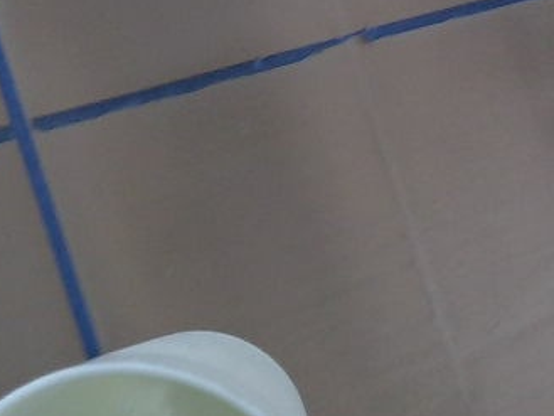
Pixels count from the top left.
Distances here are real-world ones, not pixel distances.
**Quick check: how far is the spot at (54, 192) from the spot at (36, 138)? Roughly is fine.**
0.04 m.

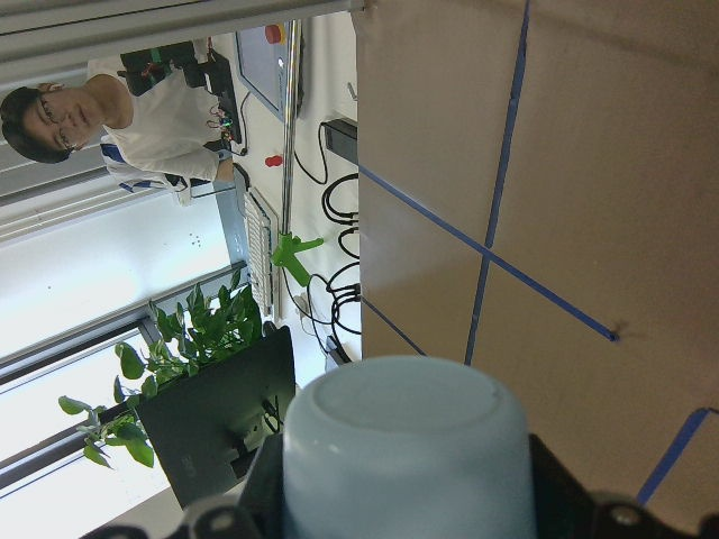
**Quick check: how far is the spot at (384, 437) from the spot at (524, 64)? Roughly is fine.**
0.41 m.

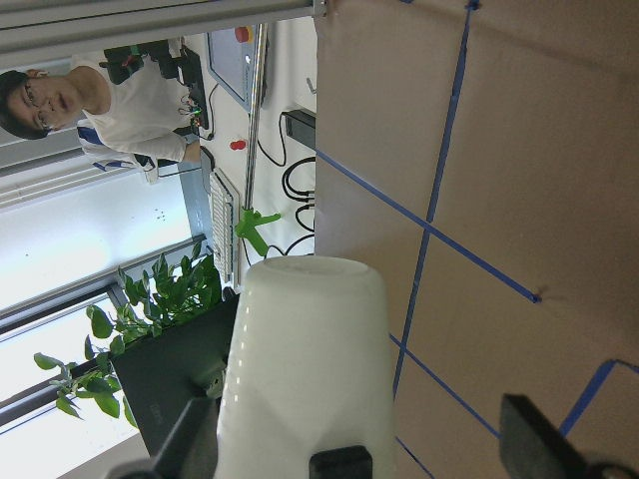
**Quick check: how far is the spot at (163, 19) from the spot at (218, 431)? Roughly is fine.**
0.42 m.

